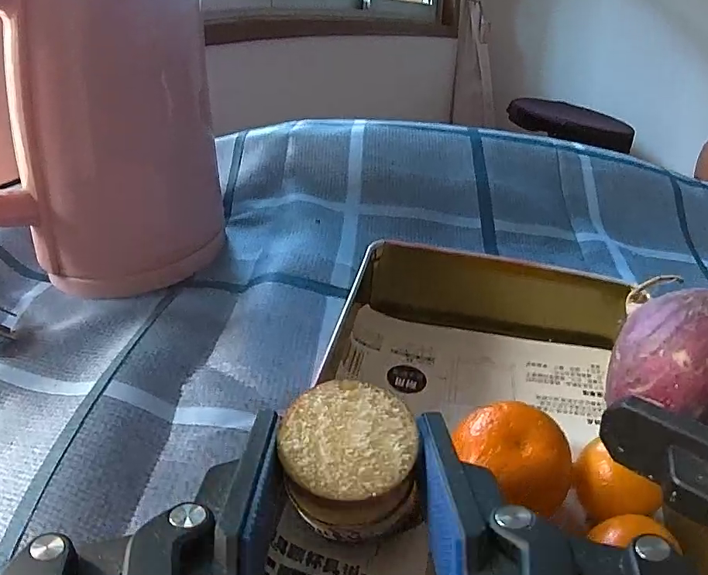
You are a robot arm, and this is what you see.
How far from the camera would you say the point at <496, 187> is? about 372 mm
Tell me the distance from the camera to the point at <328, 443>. about 104 mm
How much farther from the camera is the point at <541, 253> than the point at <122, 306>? about 77 mm
